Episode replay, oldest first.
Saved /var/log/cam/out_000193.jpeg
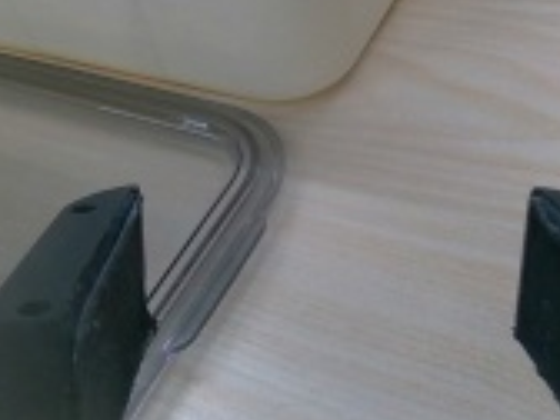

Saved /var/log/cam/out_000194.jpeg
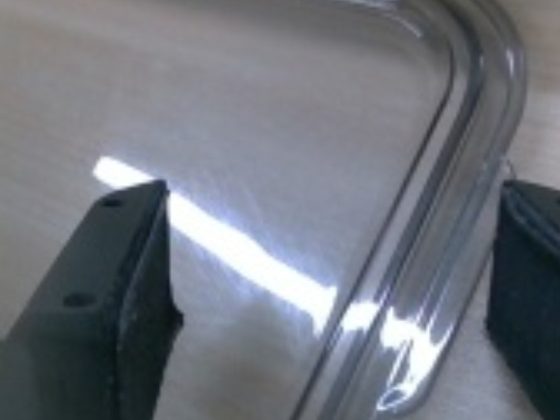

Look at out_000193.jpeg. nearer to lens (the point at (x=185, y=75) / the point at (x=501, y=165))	the point at (x=501, y=165)
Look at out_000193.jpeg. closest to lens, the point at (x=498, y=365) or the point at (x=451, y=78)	the point at (x=498, y=365)
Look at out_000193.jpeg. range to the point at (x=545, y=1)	24.4 cm
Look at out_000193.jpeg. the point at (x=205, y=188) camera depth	21.0 cm
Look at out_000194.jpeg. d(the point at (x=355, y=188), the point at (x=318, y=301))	2.1 cm
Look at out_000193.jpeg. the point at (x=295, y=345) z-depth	17.1 cm
